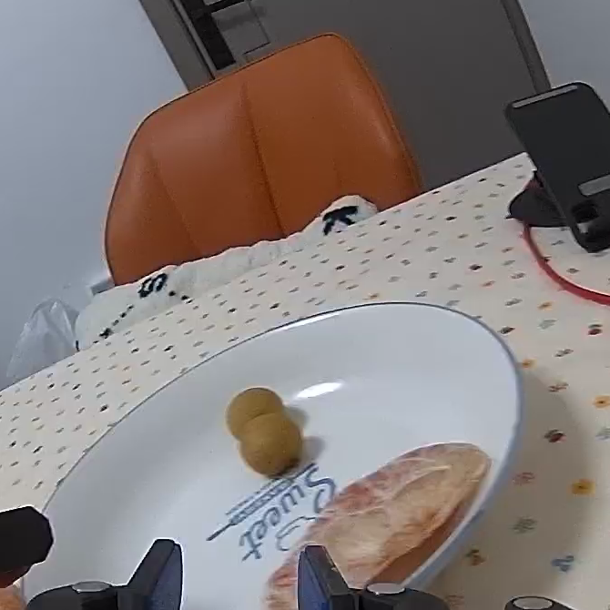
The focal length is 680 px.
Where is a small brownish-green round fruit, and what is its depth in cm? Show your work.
Location: (259, 400)
Edge pixels: (226, 422), (276, 394)
Span in pixels = sqrt((276 - 226)^2 + (422 - 394)^2) = 57 px
Real span ≈ 2.6 cm
Distance = focal length * real span / span in pixels = 680 * 2.6 / 57 = 31.0 cm
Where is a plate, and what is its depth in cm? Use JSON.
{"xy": [376, 383], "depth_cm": 29.8}
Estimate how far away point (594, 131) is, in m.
0.349
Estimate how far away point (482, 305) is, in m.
0.344
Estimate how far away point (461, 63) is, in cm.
155.7
